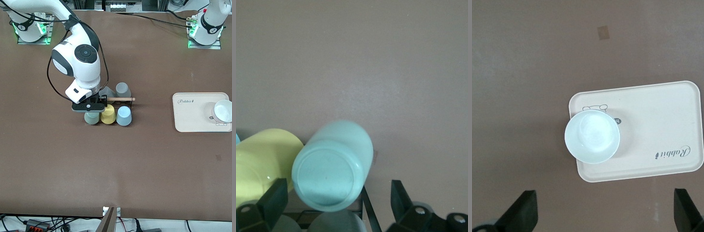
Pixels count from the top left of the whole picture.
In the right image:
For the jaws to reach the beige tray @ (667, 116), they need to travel 12 centimeters to the right, 1 centimeter up and 38 centimeters forward.
